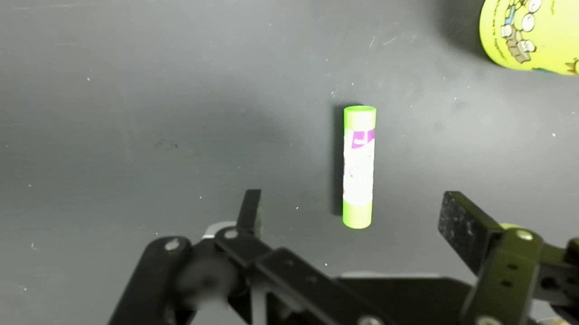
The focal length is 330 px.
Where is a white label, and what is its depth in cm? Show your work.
Location: (359, 180)
Endpoints: (358, 205), (359, 131)
Size in pixels = √((359 - 358)² + (205 - 131)²) = 74 px
Real size ≈ 6.6 cm
Distance from the camera = focal length × real size / size in pixels = 330 × 6.6 / 74 = 29.4 cm
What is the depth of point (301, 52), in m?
0.27
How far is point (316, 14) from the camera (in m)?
0.26
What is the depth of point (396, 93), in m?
0.29
